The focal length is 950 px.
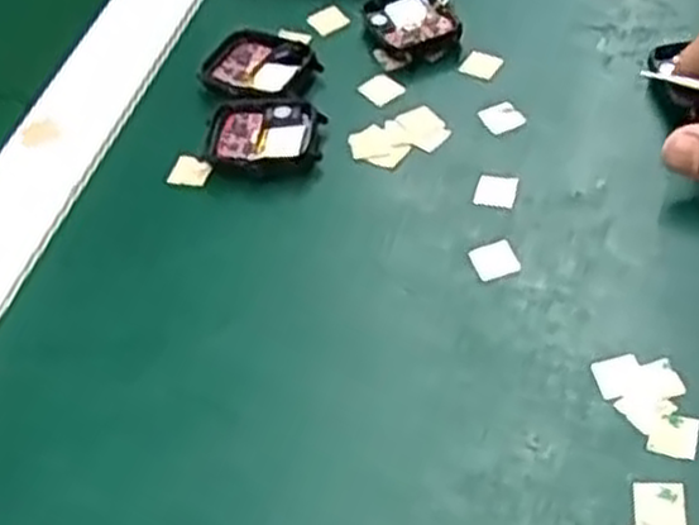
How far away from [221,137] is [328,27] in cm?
8.8

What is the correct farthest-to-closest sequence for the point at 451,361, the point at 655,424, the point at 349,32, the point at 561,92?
the point at 349,32 → the point at 561,92 → the point at 451,361 → the point at 655,424

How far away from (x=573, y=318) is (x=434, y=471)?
0.076 metres

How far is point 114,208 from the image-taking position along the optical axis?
0.401 m

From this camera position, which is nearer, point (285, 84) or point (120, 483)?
point (120, 483)

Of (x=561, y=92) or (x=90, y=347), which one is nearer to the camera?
(x=90, y=347)

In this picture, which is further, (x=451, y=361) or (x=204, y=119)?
(x=204, y=119)

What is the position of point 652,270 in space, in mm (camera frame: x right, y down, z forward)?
(110, 2, 335)

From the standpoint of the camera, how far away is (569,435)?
29.7 centimetres

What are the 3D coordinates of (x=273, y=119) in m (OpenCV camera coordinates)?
(-0.029, -0.058, 0.407)

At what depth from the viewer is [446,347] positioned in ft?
1.076

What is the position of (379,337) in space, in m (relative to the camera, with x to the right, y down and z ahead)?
(0.011, 0.026, 0.336)

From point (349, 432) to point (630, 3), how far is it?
0.255 m

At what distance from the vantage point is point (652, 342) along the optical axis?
313mm

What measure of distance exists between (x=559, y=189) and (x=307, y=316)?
0.365ft

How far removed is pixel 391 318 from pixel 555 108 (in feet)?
0.412

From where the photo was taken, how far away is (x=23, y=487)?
0.320 meters

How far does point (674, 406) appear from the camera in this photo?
11.66 inches

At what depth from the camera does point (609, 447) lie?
0.292m

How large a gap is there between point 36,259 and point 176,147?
0.071 meters

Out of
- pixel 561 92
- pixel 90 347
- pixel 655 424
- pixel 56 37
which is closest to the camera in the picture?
pixel 655 424

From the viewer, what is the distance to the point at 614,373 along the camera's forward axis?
30.8 cm

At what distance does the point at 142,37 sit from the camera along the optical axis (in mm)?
460
